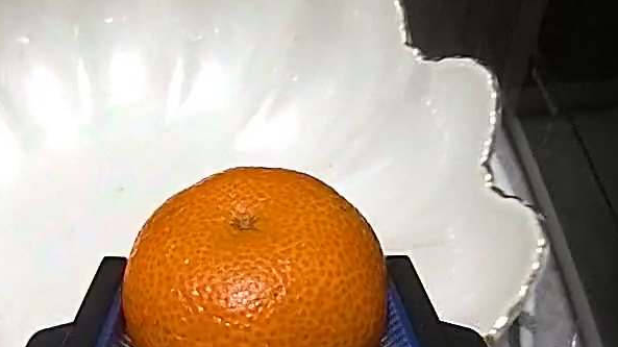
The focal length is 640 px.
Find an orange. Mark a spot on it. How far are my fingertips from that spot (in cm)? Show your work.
Where the fingertips would meet: at (260, 276), depth ≈ 12.9 cm
Orange: at (254, 303), depth ≈ 9.2 cm
Ahead = object depth - fingertip depth = 9.2 - 12.9 = -3.7 cm
Right of the fingertips ≈ -0.1 cm
Down from the fingertips ≈ -0.6 cm
Straight-line distance = sqrt(ahead^2 + right^2 + down^2) = sqrt((-3.7)^2 + (-0.1)^2 + (-0.6)^2) = 3.7 cm
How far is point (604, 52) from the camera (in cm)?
55.9
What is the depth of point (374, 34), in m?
0.24
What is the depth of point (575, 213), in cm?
64.9
